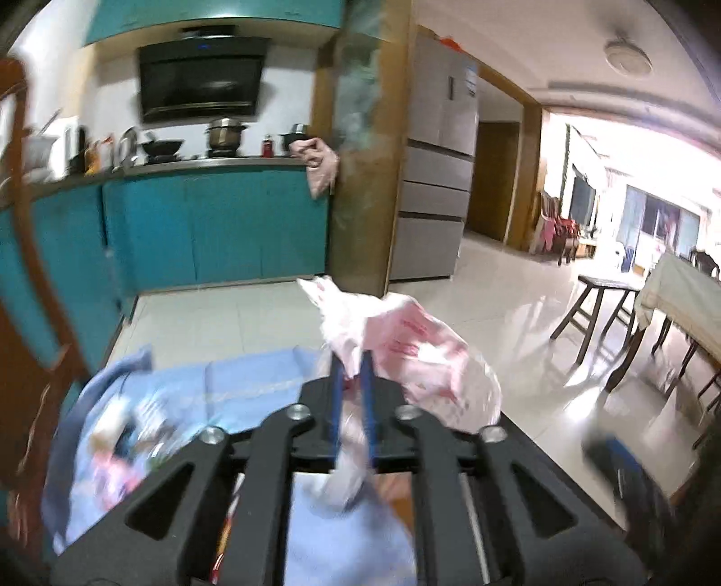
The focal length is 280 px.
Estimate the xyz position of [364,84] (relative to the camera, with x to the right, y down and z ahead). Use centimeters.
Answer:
(8.1, -109.6, 117.2)

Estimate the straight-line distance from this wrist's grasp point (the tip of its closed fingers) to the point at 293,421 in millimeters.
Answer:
61

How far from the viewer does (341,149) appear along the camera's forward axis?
152.3 cm

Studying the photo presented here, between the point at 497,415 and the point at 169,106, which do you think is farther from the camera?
the point at 169,106

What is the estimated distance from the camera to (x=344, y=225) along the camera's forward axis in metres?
1.56

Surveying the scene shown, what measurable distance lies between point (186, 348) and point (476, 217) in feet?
14.73

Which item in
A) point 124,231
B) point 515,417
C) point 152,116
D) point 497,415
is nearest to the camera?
point 497,415

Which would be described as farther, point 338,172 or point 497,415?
point 338,172

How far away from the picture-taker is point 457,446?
0.213 ft

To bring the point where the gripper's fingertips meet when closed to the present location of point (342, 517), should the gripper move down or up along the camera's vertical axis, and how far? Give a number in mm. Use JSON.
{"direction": "down", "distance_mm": 203}

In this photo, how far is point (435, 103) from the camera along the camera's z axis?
58.37 inches

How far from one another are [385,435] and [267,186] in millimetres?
1637

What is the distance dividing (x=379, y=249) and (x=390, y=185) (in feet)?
0.96

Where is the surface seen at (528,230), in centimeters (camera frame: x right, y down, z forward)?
(272.4, -91.7, 351.8)

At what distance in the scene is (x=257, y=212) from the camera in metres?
1.53

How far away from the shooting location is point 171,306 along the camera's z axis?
1366mm

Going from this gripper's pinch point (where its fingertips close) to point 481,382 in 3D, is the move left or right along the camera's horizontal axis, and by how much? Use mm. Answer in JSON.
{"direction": "right", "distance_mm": 211}

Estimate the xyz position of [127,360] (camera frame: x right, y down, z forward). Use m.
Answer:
(-0.401, 0.127, 0.371)

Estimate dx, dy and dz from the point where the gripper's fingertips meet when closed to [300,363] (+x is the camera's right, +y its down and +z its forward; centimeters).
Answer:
(-8.2, 8.8, 32.1)

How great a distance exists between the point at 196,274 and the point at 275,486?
1.74m

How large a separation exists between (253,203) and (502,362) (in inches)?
63.48

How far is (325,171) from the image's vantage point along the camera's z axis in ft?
4.97

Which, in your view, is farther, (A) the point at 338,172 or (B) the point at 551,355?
(A) the point at 338,172

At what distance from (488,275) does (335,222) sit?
1.59 m

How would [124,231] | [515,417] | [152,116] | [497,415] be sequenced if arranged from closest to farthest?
[497,415]
[515,417]
[124,231]
[152,116]

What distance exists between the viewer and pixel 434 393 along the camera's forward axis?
0.16 metres

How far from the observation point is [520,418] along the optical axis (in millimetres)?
865
